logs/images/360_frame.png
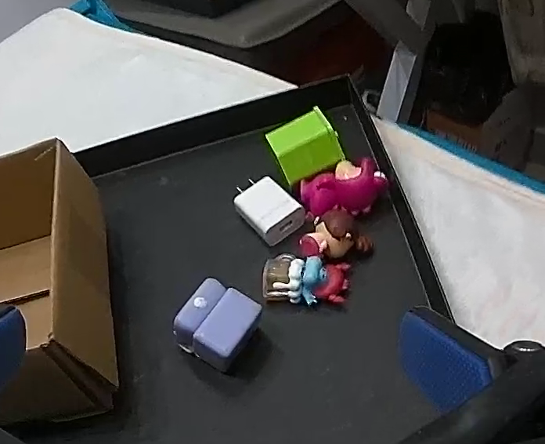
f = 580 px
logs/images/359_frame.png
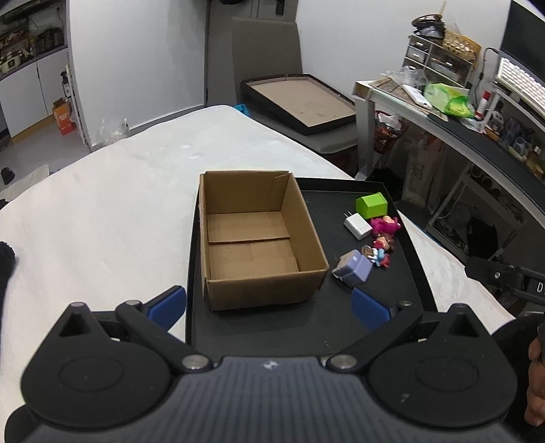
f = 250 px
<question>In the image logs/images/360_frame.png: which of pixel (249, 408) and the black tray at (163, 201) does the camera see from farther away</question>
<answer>The black tray at (163, 201) is further away.</answer>
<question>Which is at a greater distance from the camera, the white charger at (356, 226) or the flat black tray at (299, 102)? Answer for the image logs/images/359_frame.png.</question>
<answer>The flat black tray, it's more distant.</answer>
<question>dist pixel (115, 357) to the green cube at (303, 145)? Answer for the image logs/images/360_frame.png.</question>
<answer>Roughly 8.2 inches in a straight line.</answer>
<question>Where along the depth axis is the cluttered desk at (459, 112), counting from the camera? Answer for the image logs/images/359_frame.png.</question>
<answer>Roughly 17.3 inches.</answer>
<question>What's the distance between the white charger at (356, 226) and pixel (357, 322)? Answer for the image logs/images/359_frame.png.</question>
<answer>7.3 inches or so.</answer>
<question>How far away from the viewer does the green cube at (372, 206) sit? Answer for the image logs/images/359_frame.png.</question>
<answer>The green cube at (372, 206) sits about 18.5 inches away.</answer>
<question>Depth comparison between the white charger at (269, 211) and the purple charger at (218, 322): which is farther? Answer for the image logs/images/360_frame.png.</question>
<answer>That's the white charger.</answer>
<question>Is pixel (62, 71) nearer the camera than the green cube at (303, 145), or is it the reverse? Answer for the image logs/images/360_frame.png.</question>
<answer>It looks like the green cube at (303, 145) is nearer.</answer>
